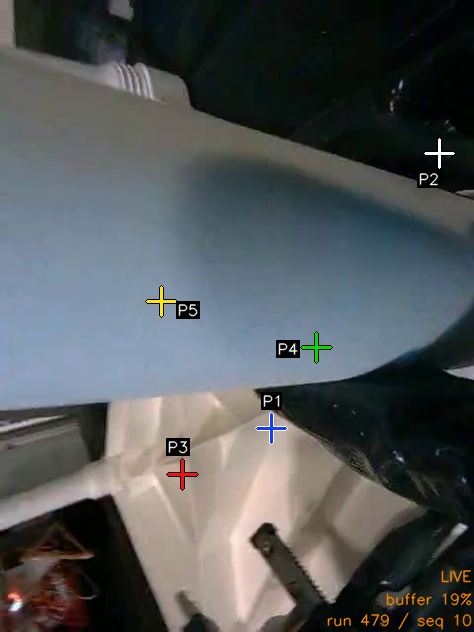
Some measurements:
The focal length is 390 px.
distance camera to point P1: 315 mm.
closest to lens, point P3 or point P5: Point P5.
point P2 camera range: 68 mm.
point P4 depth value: 60 mm.
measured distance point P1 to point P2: 275 mm.
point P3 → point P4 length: 428 mm.
